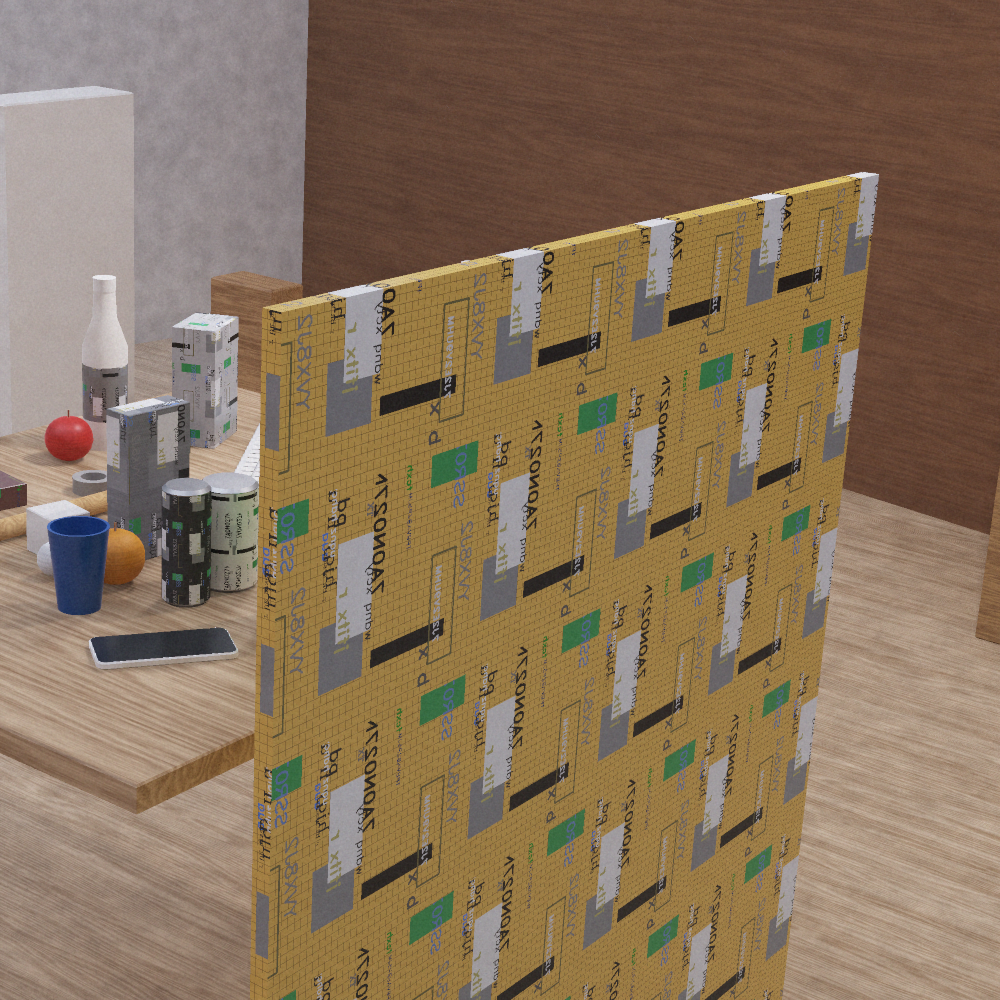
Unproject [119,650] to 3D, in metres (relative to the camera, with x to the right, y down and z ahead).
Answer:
(-0.388, 0.153, 2.029)

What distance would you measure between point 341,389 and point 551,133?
4106 mm

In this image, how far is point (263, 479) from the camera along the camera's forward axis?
5.161 ft

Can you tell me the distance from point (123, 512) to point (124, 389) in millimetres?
437

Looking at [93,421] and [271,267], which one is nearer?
[93,421]

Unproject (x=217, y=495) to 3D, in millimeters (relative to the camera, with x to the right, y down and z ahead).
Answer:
(-309, -5, 2175)

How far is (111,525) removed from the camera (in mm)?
2284

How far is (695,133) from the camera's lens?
17.157ft

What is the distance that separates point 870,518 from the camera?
489.8 centimetres

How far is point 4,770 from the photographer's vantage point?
3379 millimetres

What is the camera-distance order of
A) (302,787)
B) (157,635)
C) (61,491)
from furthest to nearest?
(61,491) > (157,635) > (302,787)

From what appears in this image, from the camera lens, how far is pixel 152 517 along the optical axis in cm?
228.7

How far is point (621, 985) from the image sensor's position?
7.449 feet

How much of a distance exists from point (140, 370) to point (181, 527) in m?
3.754

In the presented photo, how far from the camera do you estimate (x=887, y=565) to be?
4.586 meters

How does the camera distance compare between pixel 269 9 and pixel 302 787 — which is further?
pixel 269 9

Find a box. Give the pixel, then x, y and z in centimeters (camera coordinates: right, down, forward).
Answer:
(145, 464), at (-40.2, -4.0, 225.8)

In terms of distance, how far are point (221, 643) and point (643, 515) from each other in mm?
456
